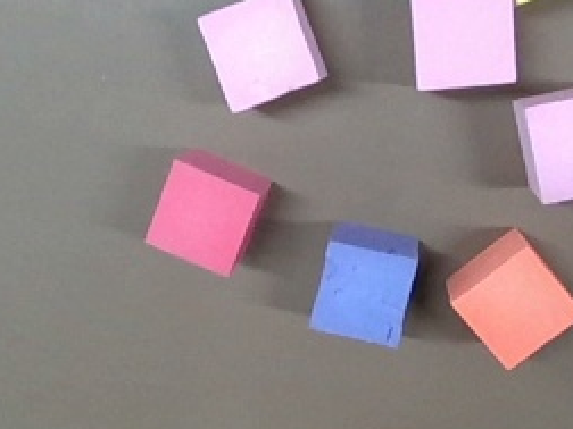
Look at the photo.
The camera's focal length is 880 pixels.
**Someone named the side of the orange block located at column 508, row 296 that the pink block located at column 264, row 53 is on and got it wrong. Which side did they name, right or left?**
Right.

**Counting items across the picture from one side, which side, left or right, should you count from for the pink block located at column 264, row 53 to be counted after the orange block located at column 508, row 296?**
Right.

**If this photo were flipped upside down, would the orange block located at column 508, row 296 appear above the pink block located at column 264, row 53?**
Yes.

